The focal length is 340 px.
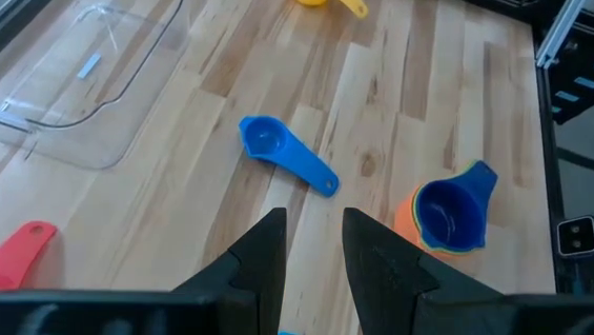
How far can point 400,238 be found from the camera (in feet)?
0.27

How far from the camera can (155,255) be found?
33.7 centimetres

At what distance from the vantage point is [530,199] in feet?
1.51

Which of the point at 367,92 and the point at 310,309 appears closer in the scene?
the point at 310,309

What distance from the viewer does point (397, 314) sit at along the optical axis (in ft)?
0.22

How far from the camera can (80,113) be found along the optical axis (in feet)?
1.27

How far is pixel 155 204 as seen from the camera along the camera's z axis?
1.178ft

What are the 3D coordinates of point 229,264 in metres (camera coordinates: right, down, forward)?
(-0.013, 0.019, 0.067)

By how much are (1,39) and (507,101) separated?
705 mm

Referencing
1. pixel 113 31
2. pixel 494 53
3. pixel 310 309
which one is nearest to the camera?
pixel 310 309

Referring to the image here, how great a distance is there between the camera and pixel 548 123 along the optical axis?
1.741ft

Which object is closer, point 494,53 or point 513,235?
point 513,235

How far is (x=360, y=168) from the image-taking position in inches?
16.88

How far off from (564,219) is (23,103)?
0.68 meters

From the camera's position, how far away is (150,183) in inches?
14.48

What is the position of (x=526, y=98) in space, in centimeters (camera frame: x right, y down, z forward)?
(36.4, -11.0, 54.5)

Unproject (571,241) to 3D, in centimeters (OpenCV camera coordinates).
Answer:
(32.6, 8.8, 41.0)

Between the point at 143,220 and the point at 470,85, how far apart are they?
50.2cm

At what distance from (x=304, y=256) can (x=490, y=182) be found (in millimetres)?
225

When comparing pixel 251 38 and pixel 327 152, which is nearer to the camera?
pixel 327 152

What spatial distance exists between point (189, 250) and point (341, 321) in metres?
0.17

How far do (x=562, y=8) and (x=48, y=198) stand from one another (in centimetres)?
79.8

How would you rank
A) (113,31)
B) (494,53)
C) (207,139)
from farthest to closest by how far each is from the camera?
(494,53) > (113,31) > (207,139)
